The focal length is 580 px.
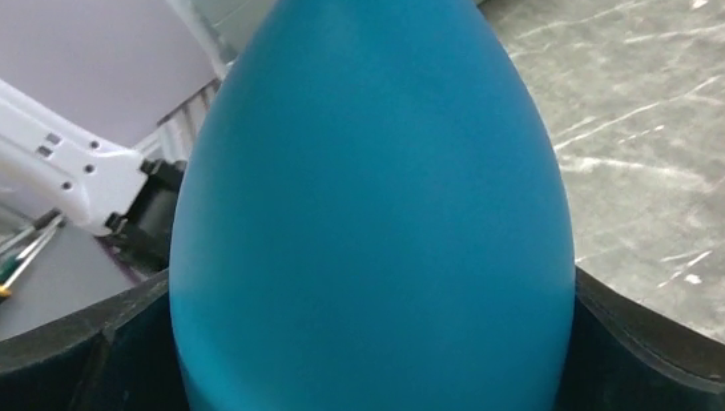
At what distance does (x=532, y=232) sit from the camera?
8.0cm

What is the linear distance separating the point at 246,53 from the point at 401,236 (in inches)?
1.36

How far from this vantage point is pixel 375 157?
72mm

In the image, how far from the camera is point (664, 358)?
0.077 metres

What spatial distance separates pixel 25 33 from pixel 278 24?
2.245 feet

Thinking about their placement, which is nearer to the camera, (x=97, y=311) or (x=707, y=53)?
(x=97, y=311)

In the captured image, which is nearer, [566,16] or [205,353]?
[205,353]

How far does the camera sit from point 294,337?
0.078m

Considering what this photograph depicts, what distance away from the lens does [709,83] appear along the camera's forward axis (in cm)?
43.1

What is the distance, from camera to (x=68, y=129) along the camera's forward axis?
42.0 centimetres

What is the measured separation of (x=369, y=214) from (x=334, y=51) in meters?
0.021

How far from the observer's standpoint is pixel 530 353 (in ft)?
0.277

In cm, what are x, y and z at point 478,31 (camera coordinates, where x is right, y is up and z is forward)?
(1.6, 2.4, 7.8)

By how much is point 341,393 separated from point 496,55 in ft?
0.168

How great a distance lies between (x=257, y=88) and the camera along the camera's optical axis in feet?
0.255

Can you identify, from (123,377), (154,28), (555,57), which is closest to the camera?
(123,377)

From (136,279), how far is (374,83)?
602mm

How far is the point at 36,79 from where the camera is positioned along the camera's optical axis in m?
0.678

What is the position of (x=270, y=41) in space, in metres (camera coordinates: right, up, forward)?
(-0.012, 0.022, 0.079)

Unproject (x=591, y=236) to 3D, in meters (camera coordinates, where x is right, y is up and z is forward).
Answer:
(0.169, -0.022, 0.415)

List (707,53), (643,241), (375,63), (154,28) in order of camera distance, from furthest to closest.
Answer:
(154,28) > (707,53) > (643,241) > (375,63)

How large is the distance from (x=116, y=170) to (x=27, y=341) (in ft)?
1.210

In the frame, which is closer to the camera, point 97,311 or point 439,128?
point 439,128
